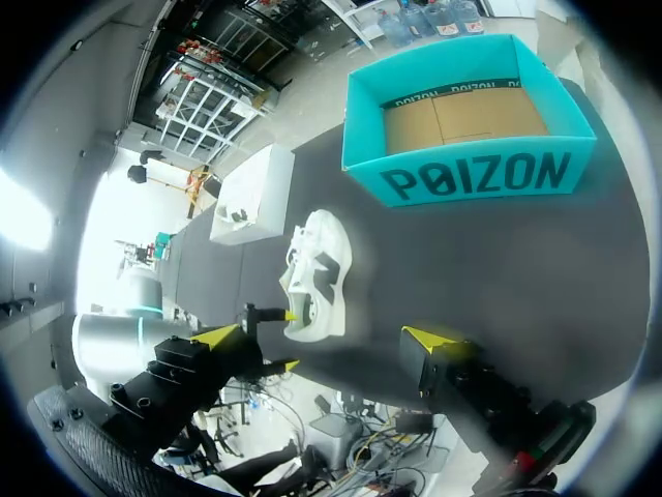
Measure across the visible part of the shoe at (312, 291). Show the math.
True span: about 27.8 cm
Opposite edges: (308, 341), (321, 211)
Span in pixels = sqrt((321 - 308)^2 + (341 - 211)^2) = 131 px
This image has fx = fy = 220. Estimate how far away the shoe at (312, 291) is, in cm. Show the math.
Distance from the camera = focal length * true span / span in pixels = 220 * 27.8 / 131 = 46.7 cm
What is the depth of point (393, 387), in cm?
33.9
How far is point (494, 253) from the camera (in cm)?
27.8
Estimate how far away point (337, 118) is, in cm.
183.4
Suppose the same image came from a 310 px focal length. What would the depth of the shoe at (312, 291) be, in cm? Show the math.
Distance from the camera = focal length * true span / span in pixels = 310 * 27.8 / 131 = 65.8 cm
